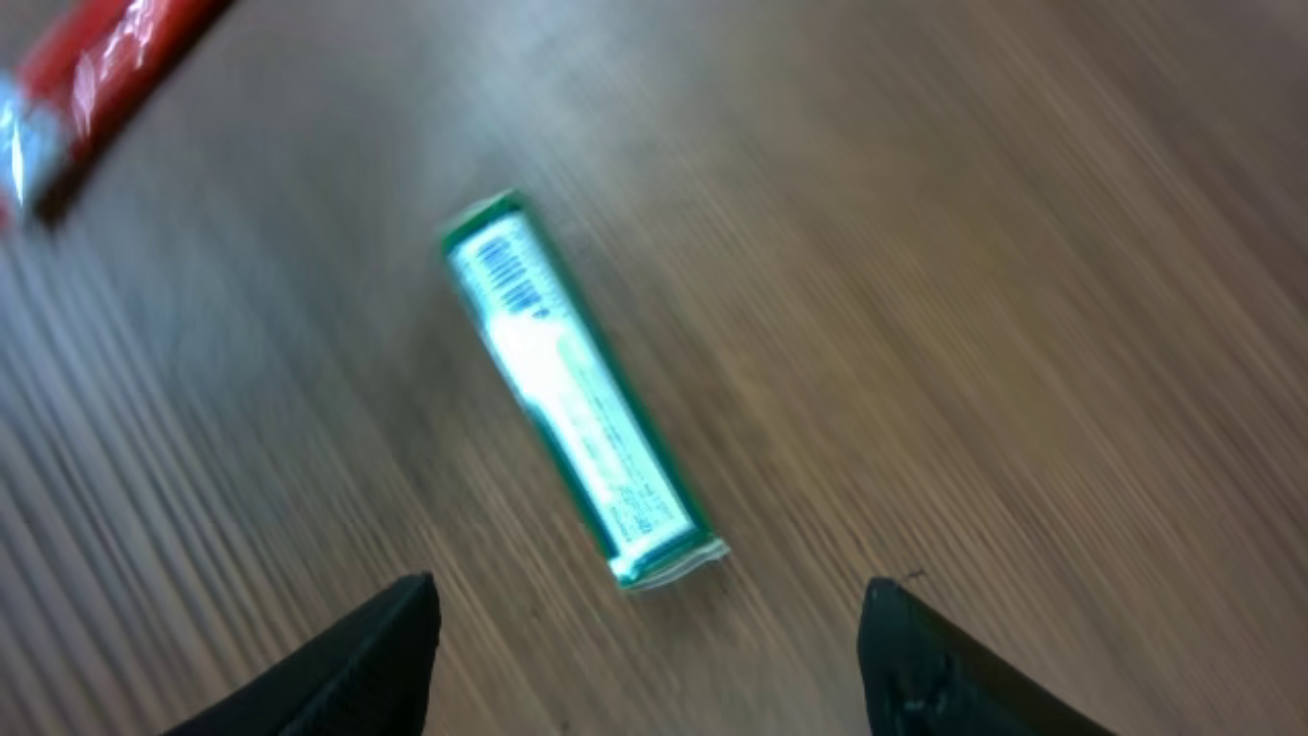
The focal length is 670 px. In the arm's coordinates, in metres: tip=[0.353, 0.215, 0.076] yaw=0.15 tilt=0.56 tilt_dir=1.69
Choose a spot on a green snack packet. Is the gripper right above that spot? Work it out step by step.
Green snack packet: at (657, 538)
Spot straight below the gripper: (644, 558)
Offset right in the picture: about 0.003 m
Offset up in the picture: about 0.004 m
Picture right, in the arm's axes = (cos(yaw), sin(yaw)) = (cos(0.15), sin(0.15)) = (0.989, 0.149)
Picture up, in the arm's axes = (-sin(yaw), cos(yaw)) = (-0.149, 0.989)
Move = offset right * picture right + offset up * picture up = 0.003 * (0.989, 0.149) + 0.004 * (-0.149, 0.989) = (0.002, 0.004) m
Target = tip + move = (0.353, 0.215) + (0.002, 0.004) = (0.355, 0.219) m
Distance to move = sqrt(0.002^2 + 0.004^2) = 0.004 m
Lined up (within 0.02 m)? 0.004 < 0.02, so yes
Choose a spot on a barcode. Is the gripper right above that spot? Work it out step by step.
Barcode: at (516, 289)
Spot straight below the gripper: (644, 558)
Offset right in the picture: about -0.030 m
Offset up in the picture: about 0.059 m
Picture right, in the arm's axes = (cos(yaw), sin(yaw)) = (cos(0.15), sin(0.15)) = (0.989, 0.149)
Picture up, in the arm's axes = (-sin(yaw), cos(yaw)) = (-0.149, 0.989)
Move = offset right * picture right + offset up * picture up = -0.030 * (0.989, 0.149) + 0.059 * (-0.149, 0.989) = (-0.038, 0.054) m
Target = tip + move = (0.353, 0.215) + (-0.038, 0.054) = (0.315, 0.269) m
Distance to move = sqrt((-0.038)^2 + 0.054^2) = 0.066 m
Lined up (within 0.02 m)? 0.066 >= 0.02, so no
